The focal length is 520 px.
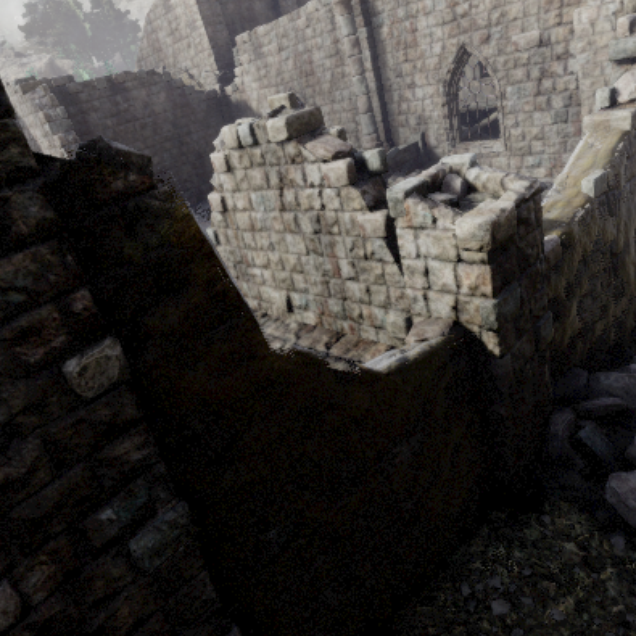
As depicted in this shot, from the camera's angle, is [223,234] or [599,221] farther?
[223,234]

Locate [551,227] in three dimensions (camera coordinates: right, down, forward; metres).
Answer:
(3.75, -1.49, 8.42)

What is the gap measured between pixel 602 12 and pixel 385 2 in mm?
6739

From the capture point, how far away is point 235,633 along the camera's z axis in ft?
15.1

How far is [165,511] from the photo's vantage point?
3.94 m

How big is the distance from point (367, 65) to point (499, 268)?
13.8 m

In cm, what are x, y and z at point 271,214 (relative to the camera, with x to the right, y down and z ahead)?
(-89, -195, 945)

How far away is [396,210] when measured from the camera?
6760 mm

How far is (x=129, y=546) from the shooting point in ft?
12.4

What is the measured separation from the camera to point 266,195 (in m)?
9.27

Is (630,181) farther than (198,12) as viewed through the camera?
No

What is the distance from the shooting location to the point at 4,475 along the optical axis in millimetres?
3129

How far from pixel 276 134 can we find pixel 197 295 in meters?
4.97

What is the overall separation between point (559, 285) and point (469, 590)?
15.0 ft

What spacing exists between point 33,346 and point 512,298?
547 cm

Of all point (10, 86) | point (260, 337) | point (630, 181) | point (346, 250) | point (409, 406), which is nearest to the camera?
point (260, 337)

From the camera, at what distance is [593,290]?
9362mm

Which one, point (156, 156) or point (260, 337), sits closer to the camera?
point (260, 337)

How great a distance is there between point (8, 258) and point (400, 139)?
17.4 m

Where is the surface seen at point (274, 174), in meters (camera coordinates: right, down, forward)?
(-0.78, -2.54, 8.82)

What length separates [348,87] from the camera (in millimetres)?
18973

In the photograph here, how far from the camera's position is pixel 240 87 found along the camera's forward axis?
77.2ft

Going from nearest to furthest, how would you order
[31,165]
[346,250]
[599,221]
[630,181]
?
[31,165], [346,250], [599,221], [630,181]
